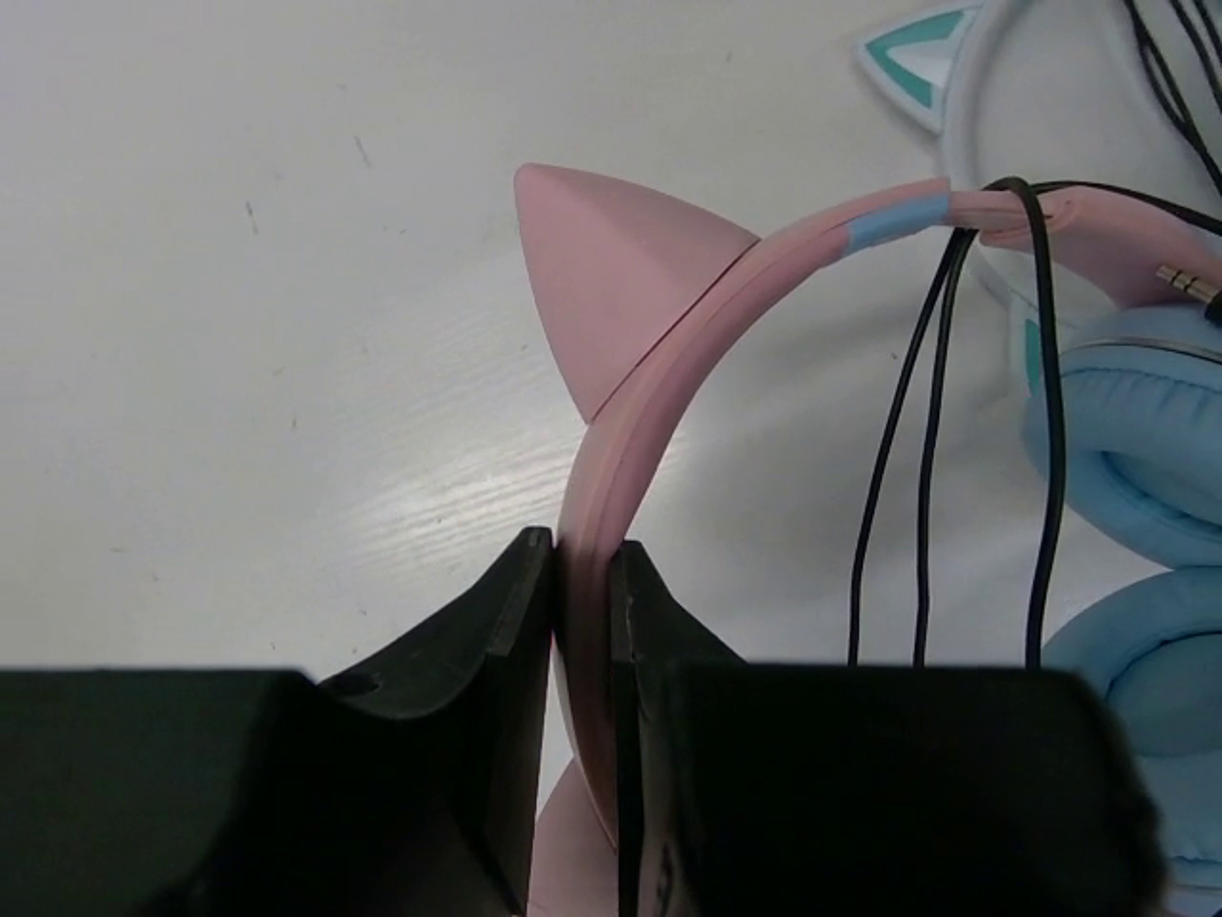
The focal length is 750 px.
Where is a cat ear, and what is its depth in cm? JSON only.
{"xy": [905, 58], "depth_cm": 29.5}
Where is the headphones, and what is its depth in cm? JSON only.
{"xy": [646, 285], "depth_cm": 13.2}
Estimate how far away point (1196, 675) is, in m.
0.164
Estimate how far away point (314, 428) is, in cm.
36.0
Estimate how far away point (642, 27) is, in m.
0.333
